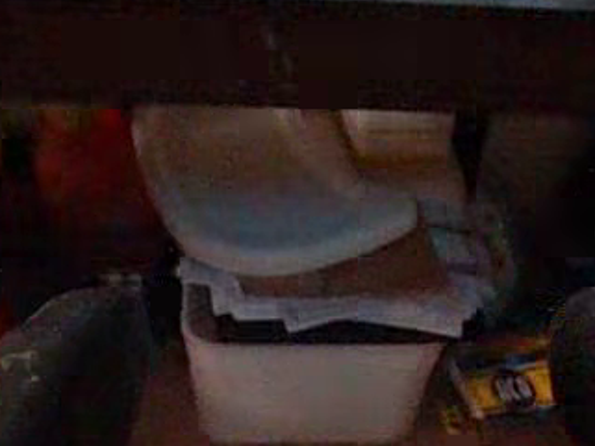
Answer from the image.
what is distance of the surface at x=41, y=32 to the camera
42.2 cm

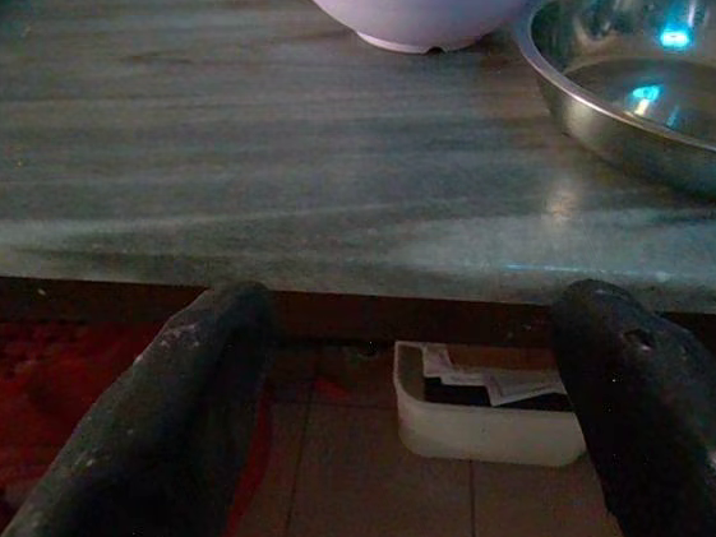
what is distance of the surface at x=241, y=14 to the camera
30.9 cm

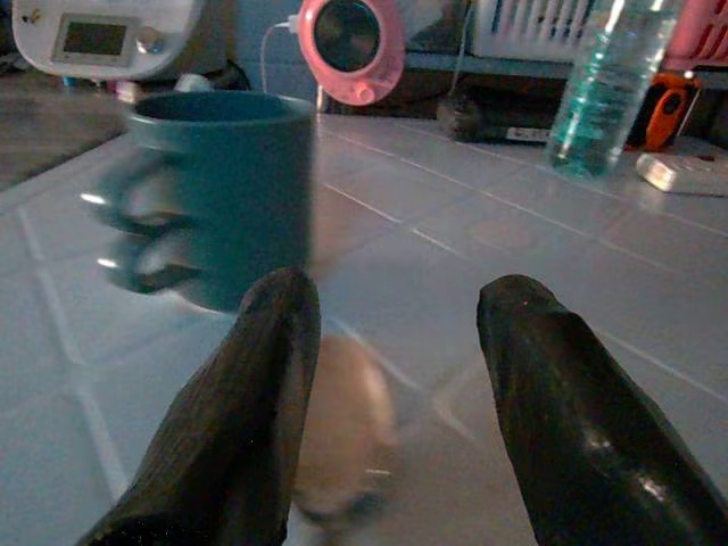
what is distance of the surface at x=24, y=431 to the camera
14.2 cm

